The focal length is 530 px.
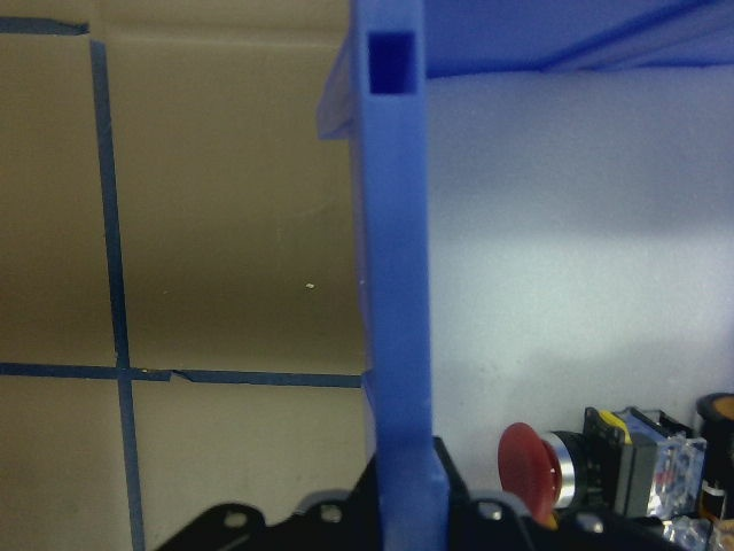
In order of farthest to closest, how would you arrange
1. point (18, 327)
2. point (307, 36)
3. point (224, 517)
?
point (18, 327) → point (307, 36) → point (224, 517)

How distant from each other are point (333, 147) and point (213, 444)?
247 millimetres

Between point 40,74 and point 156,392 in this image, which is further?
point 156,392

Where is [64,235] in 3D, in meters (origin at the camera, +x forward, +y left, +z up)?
(0.376, 0.218, 0.028)

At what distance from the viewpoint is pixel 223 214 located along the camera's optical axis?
37.3 centimetres

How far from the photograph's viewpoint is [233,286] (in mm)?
385

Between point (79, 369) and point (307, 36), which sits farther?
point (79, 369)

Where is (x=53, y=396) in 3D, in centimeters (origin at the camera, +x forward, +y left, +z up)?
(40.6, 24.4, -9.4)

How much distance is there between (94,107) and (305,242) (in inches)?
6.58

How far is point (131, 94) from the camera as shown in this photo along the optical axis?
0.354m

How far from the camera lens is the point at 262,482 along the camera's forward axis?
1.391ft

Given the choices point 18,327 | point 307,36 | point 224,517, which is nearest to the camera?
point 224,517

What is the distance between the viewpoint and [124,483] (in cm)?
42.4

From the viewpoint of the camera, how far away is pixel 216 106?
0.356 metres

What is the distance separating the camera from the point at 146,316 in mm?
391

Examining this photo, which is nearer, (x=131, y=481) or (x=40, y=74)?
(x=40, y=74)

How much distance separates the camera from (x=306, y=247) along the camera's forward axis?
379mm

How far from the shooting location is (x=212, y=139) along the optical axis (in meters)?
0.361

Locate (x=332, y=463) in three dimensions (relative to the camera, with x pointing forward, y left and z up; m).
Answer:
(0.420, 0.031, -0.149)

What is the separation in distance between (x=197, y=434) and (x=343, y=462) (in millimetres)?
116

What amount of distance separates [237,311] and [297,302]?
4.5 centimetres

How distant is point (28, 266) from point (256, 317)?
167 millimetres

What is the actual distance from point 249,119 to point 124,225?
0.117 meters
